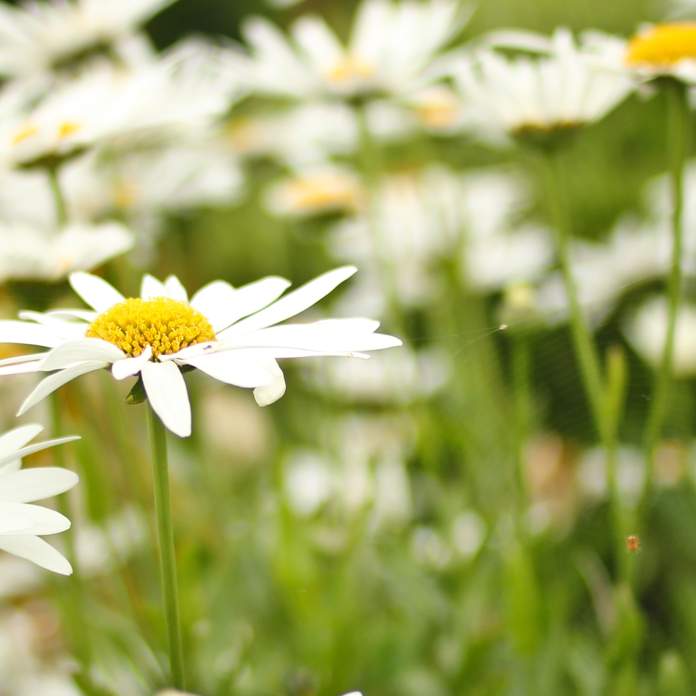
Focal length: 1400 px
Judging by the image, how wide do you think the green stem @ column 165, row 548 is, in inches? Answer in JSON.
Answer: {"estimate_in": 0.1}
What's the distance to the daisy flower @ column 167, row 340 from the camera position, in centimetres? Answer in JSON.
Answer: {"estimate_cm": 25.0}
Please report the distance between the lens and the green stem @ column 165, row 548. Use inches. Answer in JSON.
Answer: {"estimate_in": 9.7}
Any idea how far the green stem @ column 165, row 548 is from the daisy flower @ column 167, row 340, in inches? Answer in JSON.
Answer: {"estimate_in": 1.5}
